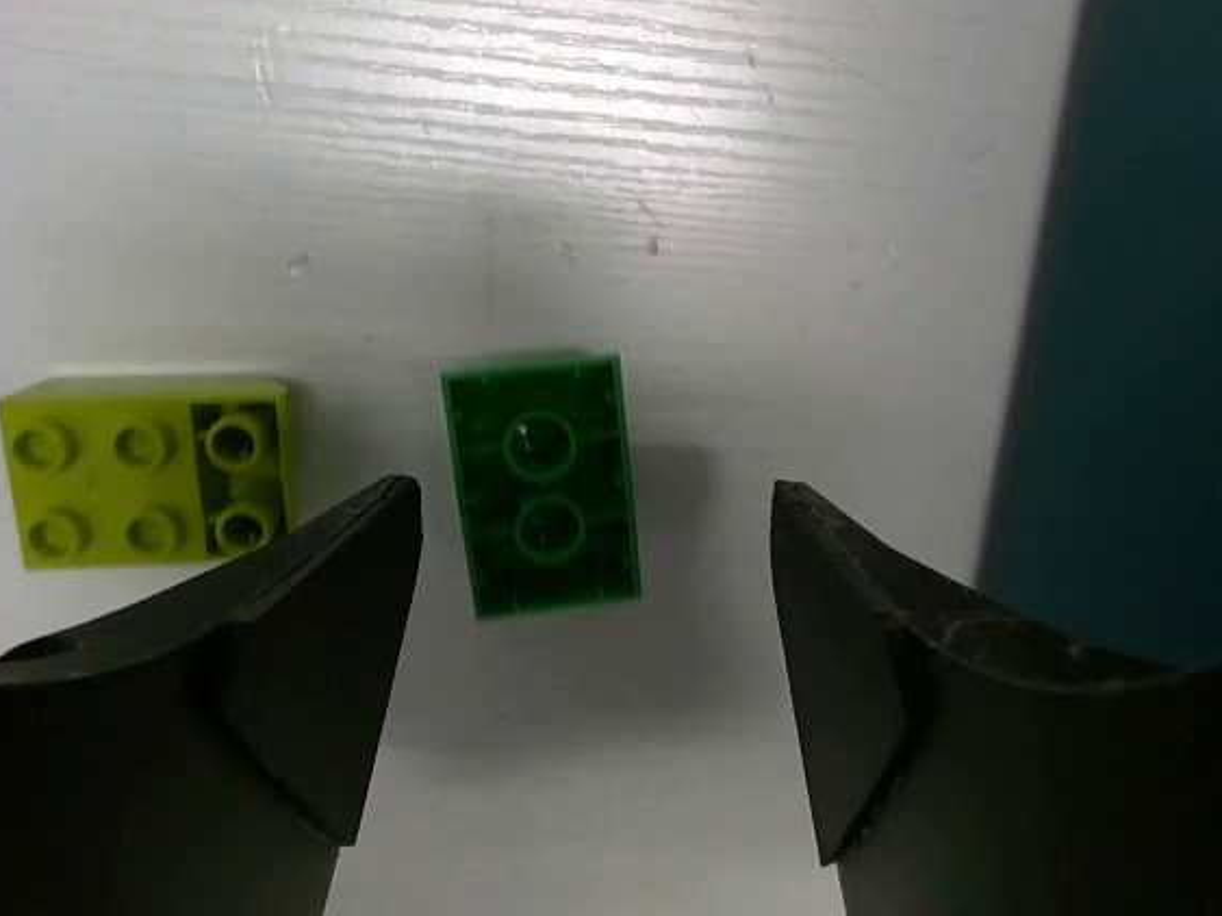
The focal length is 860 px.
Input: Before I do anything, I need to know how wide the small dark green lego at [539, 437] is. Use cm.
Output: 3.1 cm
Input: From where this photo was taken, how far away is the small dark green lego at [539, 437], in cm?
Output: 15.4 cm
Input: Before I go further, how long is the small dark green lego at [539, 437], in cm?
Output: 4.6 cm
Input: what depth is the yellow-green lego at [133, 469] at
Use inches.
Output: 5.7 in
